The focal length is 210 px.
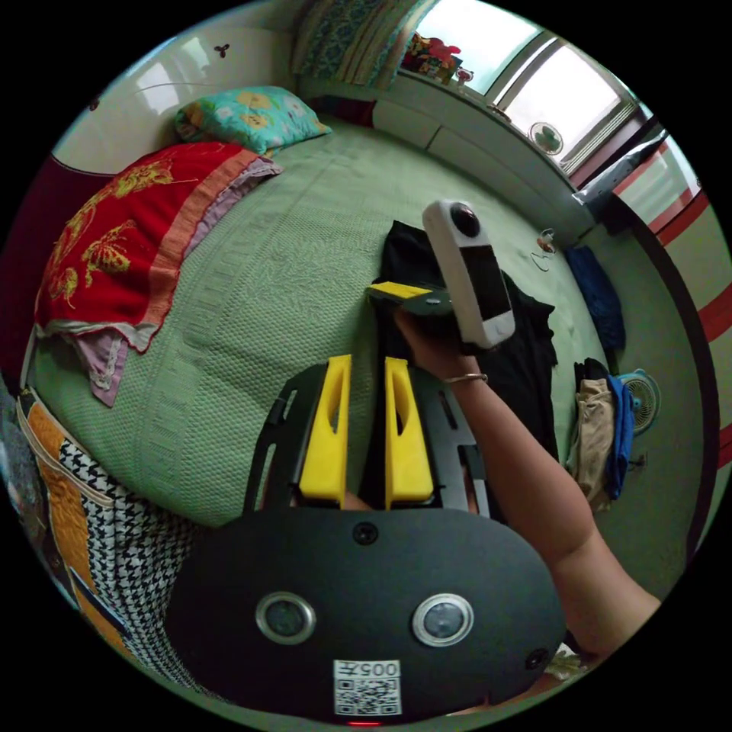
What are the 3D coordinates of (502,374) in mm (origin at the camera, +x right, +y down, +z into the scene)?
(337, 6, 470)

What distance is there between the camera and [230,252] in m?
0.359

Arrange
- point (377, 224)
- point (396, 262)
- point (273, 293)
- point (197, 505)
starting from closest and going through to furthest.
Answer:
point (197, 505) < point (273, 293) < point (396, 262) < point (377, 224)

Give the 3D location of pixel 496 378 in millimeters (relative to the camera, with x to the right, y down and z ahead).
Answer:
(308, 17, 458)

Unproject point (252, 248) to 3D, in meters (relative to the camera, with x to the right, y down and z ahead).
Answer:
(-0.249, -0.267, 0.378)

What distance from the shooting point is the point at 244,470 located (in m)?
0.281

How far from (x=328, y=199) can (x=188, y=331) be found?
51.5cm

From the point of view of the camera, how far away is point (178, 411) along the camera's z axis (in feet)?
0.849

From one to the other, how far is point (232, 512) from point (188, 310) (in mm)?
361

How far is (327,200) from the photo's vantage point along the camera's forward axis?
0.494 metres

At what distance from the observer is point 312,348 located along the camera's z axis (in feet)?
1.159

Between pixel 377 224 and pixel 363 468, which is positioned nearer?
pixel 363 468

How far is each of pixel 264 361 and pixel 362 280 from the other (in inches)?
10.12

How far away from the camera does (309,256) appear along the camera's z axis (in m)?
0.415

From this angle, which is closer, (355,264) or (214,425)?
(214,425)

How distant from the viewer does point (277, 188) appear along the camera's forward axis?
1.499 feet

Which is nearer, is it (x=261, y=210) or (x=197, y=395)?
(x=197, y=395)

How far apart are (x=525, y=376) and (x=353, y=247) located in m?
0.561

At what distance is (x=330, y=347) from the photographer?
1.193 ft

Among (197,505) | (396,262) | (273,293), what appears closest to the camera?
(197,505)

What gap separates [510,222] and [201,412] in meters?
1.681

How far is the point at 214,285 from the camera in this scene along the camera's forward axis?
1.079 ft

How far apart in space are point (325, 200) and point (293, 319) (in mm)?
419
